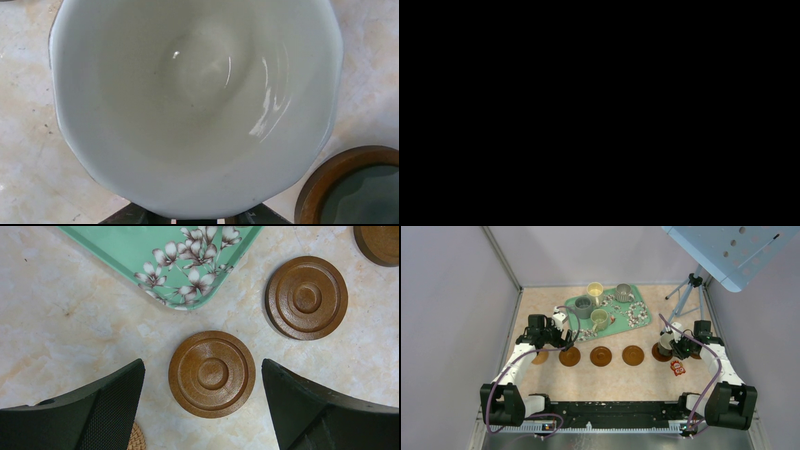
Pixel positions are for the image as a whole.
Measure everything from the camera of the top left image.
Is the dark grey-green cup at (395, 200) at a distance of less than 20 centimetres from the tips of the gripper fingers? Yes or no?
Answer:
yes
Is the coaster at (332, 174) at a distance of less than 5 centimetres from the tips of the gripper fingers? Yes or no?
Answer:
no
